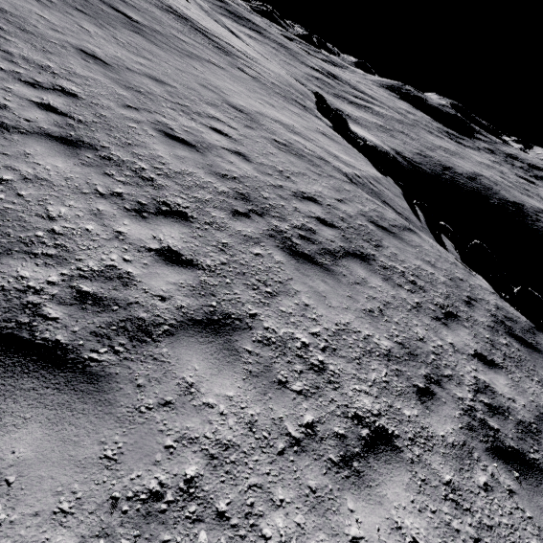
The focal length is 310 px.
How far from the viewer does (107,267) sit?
3465 millimetres

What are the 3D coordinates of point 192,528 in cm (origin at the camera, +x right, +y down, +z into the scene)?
(-56, 184, 216)

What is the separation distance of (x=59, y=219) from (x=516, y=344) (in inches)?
354

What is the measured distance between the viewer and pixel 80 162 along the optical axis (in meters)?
4.69

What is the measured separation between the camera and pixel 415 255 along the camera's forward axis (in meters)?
8.25

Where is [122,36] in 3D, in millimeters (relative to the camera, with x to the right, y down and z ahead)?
(-5534, -8670, 11171)

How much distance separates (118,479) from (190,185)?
4708mm

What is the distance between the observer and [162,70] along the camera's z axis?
10.4 metres

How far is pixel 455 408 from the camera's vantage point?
14.5 ft

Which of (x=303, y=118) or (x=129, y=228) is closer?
(x=129, y=228)

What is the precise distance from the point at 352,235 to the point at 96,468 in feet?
21.4

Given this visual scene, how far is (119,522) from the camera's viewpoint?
6.57 ft

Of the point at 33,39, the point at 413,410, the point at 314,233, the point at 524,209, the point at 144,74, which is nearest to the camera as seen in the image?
the point at 413,410

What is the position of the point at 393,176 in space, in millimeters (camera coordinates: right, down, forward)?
(23173, -18165, 59819)

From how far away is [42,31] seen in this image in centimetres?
786

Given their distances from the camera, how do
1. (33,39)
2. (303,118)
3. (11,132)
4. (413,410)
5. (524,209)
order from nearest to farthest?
1. (413,410)
2. (11,132)
3. (33,39)
4. (303,118)
5. (524,209)

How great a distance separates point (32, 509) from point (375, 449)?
3.04 metres

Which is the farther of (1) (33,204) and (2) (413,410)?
(2) (413,410)

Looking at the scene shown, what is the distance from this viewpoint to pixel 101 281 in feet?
10.8

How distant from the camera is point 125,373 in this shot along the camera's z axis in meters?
2.71

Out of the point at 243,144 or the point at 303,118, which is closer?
the point at 243,144

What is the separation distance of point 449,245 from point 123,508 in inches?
608

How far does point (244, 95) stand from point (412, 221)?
29.4ft
